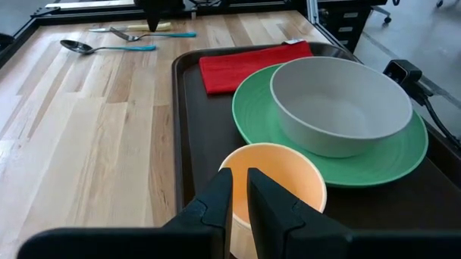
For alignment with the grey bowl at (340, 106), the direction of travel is right.
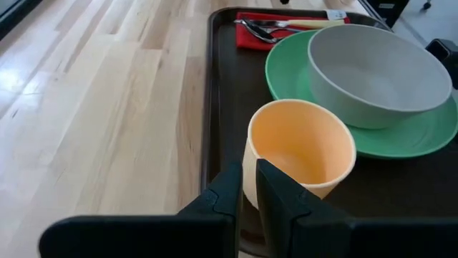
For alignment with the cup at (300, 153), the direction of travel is right.
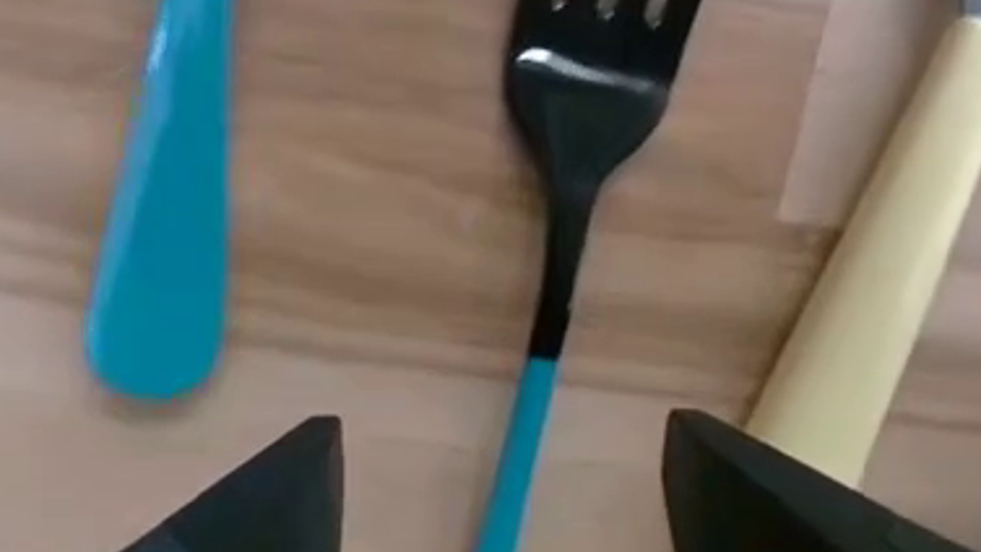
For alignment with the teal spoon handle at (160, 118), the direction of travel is left.
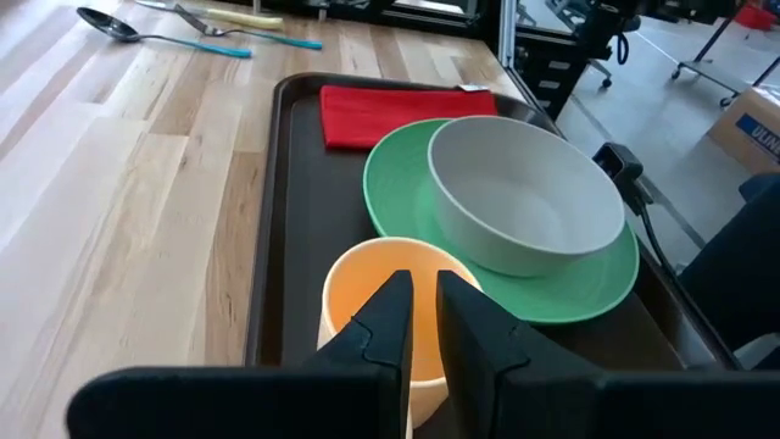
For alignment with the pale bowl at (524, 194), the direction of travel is right.
